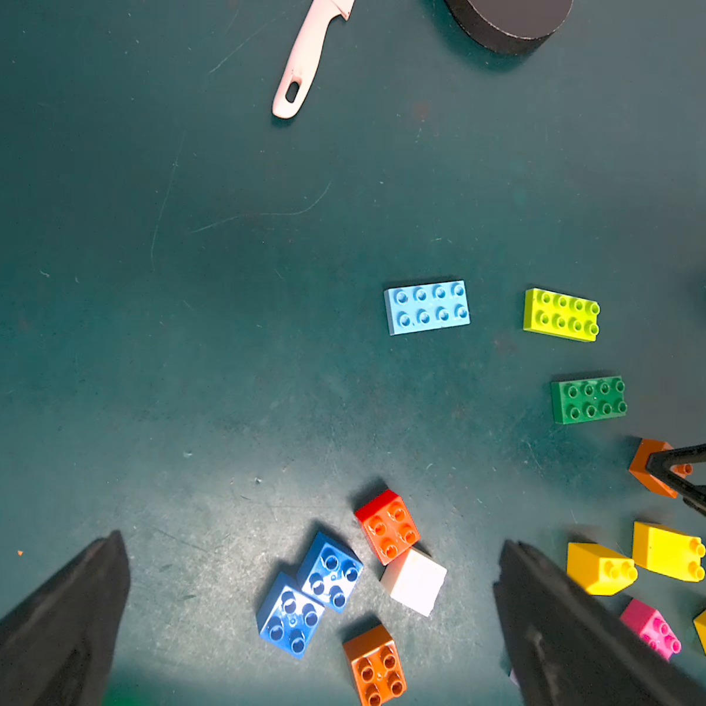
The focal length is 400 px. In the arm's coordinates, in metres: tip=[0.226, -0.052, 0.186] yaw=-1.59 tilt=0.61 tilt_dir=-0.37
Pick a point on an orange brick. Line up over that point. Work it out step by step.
Orange brick: pixel (372, 653)
Going straight down, the gripper lands at: (253, 451)
Error right in the image ≈ 0.077 m
Error up in the image ≈ -0.123 m
Image right, in the arm's axes = (cos(yaw), sin(yaw)) = (cos(-1.59), sin(-1.59)) = (-0.019, -1.000)
Image up, in the arm's axes = (-sin(yaw), cos(yaw)) = (1.000, -0.019)
Move = error right · image right + error up · image up = 0.077 · (-0.019, -1.000) + (-0.123) · (1.000, -0.019) = (-0.124, -0.075) m
New position = tip + move = (0.226, -0.052) + (-0.124, -0.075) = (0.102, -0.127) m
Distance to move = √((-0.124)² + (-0.075)²) = 0.145 m
Lined up to begin with (within 0.02 m)? 0.145 ≥ 0.02, so no
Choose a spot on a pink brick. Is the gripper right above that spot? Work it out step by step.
Pink brick: pixel (643, 619)
Going straight down, the gripper lands at: (253, 451)
Error right in the image ≈ 0.304 m
Error up in the image ≈ -0.131 m
Image right, in the arm's axes = (cos(yaw), sin(yaw)) = (cos(-1.59), sin(-1.59)) = (-0.019, -1.000)
Image up, in the arm's axes = (-sin(yaw), cos(yaw)) = (1.000, -0.019)
Move = error right · image right + error up · image up = 0.304 · (-0.019, -1.000) + (-0.131) · (1.000, -0.019) = (-0.137, -0.302) m
New position = tip + move = (0.226, -0.052) + (-0.137, -0.302) = (0.089, -0.354) m
Distance to move = √((-0.137)² + (-0.302)²) = 0.332 m
Lined up (within 0.02 m)? 0.332 ≥ 0.02, so no
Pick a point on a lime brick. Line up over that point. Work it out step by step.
Lime brick: pixel (556, 315)
Going straight down, the gripper lands at: (253, 451)
Error right in the image ≈ 0.236 m
Error up in the image ≈ 0.093 m
Image right, in the arm's axes = (cos(yaw), sin(yaw)) = (cos(-1.59), sin(-1.59)) = (-0.019, -1.000)
Image up, in the arm's axes = (-sin(yaw), cos(yaw)) = (1.000, -0.019)
Move = error right · image right + error up · image up = 0.236 · (-0.019, -1.000) + 0.093 · (1.000, -0.019) = (0.089, -0.238) m
New position = tip + move = (0.226, -0.052) + (0.089, -0.238) = (0.315, -0.290) m
Distance to move = √(0.089² + (-0.238)²) = 0.254 m
Lined up to begin with (within 0.02 m)? 0.254 ≥ 0.02, so no
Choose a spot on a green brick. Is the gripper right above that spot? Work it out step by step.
Green brick: pixel (580, 398)
Going straight down, the gripper lands at: (253, 451)
Error right in the image ≈ 0.256 m
Error up in the image ≈ 0.031 m
Image right, in the arm's axes = (cos(yaw), sin(yaw)) = (cos(-1.59), sin(-1.59)) = (-0.019, -1.000)
Image up, in the arm's axes = (-sin(yaw), cos(yaw)) = (1.000, -0.019)
Move = error right · image right + error up · image up = 0.256 · (-0.019, -1.000) + 0.031 · (1.000, -0.019) = (0.026, -0.257) m
New position = tip + move = (0.226, -0.052) + (0.026, -0.257) = (0.252, -0.309) m
Distance to move = √(0.026² + (-0.257)²) = 0.258 m
Lined up (within 0.02 m)? 0.258 ≥ 0.02, so no
